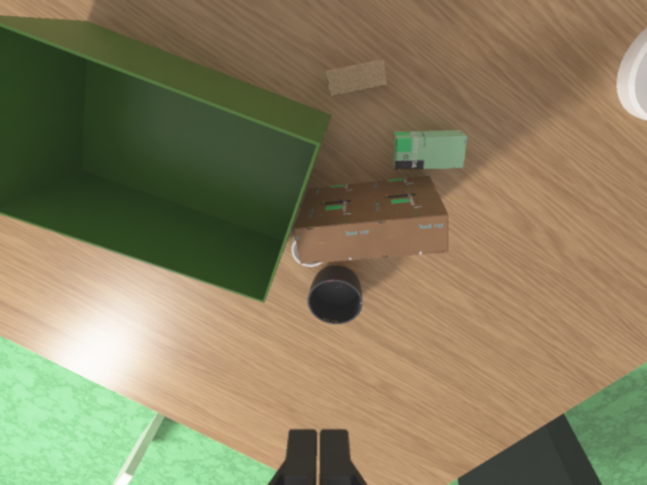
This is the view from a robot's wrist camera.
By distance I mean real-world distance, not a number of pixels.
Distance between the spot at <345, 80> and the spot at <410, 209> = 13.0 centimetres
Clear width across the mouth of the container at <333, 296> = 5.8 centimetres
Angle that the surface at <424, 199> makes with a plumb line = 0 deg
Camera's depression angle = 62 deg
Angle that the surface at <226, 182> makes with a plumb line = 90 deg
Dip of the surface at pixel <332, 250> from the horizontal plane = 0 deg
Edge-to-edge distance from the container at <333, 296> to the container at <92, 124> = 4.9 centimetres
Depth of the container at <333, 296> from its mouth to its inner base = 3.2 centimetres
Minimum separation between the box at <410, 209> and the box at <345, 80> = 9.0 centimetres
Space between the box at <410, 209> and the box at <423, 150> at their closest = 1.5 centimetres
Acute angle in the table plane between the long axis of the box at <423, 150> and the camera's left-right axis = 3 deg
